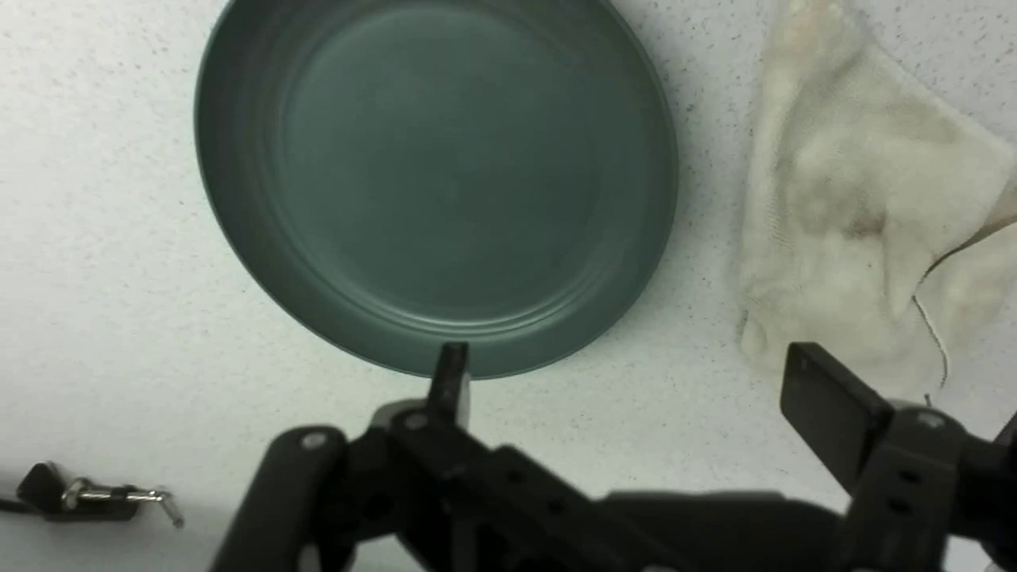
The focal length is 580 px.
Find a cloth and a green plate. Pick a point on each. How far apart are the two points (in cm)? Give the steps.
Cloth: at (880, 245), depth ~ 31.4 cm
Green plate: at (435, 133), depth ~ 32.0 cm
Difference across the image ~ 24.8 cm
Depth difference = 32.0 - 31.4 = 0.6 cm
Distance = sqrt(difference across the image**2 + depth difference**2) = sqrt(24.8**2 + 0.6**2) = 24.8 cm
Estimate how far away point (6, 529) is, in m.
0.561
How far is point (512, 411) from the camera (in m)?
0.433
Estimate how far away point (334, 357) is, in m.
0.425
